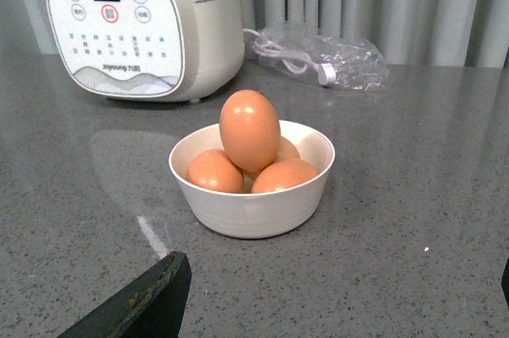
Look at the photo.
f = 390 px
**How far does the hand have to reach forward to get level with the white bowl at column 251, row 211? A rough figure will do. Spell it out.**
Twelve centimetres

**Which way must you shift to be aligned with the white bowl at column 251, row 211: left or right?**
Left

